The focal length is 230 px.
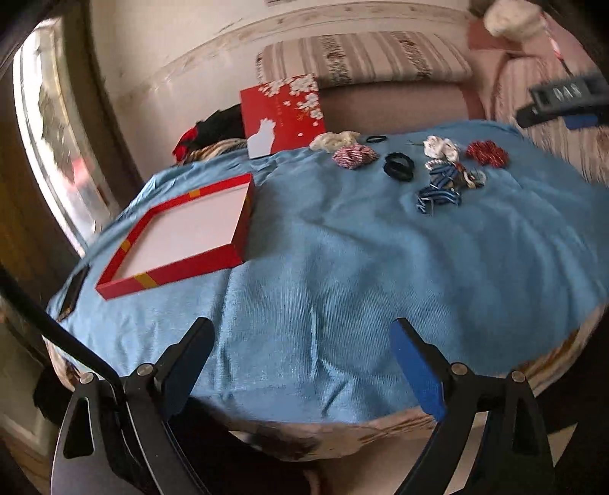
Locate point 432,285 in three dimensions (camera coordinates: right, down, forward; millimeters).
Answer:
(111, 26, 177)

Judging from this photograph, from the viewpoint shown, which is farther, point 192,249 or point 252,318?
point 192,249

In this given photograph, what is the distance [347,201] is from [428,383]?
28.6 cm

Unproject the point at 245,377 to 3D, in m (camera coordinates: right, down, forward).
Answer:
(-0.044, 0.093, 0.158)

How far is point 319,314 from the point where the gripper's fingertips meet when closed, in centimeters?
5.9

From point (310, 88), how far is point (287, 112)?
101mm

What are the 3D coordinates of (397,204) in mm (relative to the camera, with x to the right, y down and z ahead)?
(126, -68, 290)

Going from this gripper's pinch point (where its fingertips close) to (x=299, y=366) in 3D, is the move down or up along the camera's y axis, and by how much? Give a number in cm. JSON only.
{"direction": "down", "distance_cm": 4.6}

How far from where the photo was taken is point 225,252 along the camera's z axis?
0.25 m

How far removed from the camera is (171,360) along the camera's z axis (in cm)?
6.9

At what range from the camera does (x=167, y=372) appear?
0.06 m

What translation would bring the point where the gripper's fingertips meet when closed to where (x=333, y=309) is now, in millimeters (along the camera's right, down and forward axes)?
(26, 9, 56)

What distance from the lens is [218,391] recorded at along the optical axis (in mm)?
153

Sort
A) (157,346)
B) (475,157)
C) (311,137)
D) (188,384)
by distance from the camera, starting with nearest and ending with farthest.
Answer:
(188,384), (157,346), (475,157), (311,137)

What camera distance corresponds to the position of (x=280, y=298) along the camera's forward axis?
8.17 inches

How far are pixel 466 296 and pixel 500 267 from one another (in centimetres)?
5.9

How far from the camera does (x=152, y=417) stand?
4.3 centimetres

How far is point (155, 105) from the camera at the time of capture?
32.84 inches

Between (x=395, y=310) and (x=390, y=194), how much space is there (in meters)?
0.20

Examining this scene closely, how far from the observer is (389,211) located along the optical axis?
27.9 cm

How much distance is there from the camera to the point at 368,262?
21.7 centimetres

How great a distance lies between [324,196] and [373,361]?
26.1cm

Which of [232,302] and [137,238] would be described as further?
[137,238]

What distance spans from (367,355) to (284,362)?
6.1 centimetres

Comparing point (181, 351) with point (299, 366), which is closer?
point (181, 351)

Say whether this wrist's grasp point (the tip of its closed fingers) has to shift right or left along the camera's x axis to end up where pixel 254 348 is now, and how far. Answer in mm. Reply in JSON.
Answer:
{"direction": "left", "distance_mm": 38}

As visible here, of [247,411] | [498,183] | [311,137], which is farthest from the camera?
[311,137]
